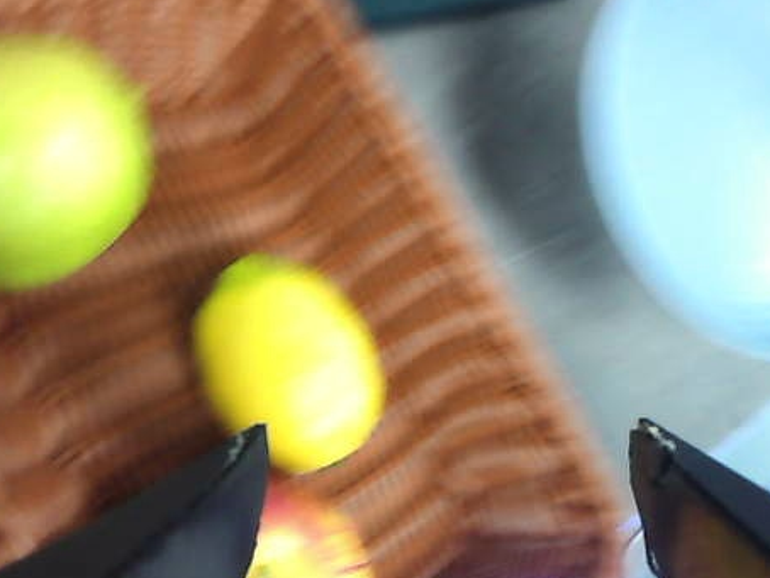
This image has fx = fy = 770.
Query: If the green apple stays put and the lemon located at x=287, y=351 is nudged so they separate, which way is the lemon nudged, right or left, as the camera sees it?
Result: right
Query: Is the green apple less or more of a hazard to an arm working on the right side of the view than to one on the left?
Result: less
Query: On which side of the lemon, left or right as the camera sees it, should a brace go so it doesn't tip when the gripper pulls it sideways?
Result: right
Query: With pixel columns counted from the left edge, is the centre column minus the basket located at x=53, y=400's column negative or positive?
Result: positive
